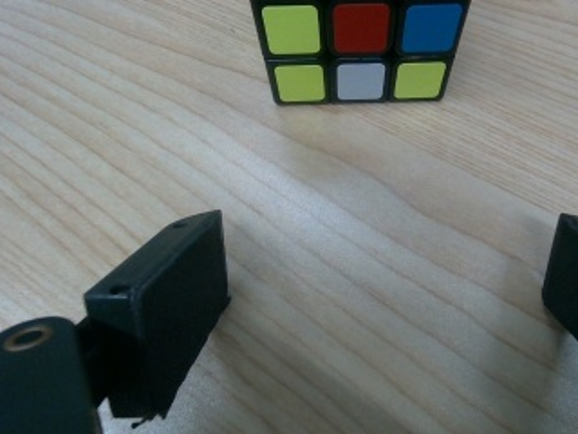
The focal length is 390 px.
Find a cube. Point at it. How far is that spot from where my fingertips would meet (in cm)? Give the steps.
Where the fingertips would meet: at (377, 239), depth ≈ 11.2 cm
Cube: at (358, 49), depth ≈ 11.2 cm
Forward = object depth - fingertip depth = 11.2 - 11.2 = 0.0 cm
Right of the fingertips ≈ -0.5 cm
Down from the fingertips ≈ -5.4 cm
Straight-line distance = sqrt(forward^2 + right^2 + down^2) = sqrt(0.0^2 + (-0.5)^2 + (-5.4)^2) = 5.4 cm
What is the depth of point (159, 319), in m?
0.06
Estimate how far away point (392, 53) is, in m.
0.12
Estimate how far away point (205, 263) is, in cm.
7.8
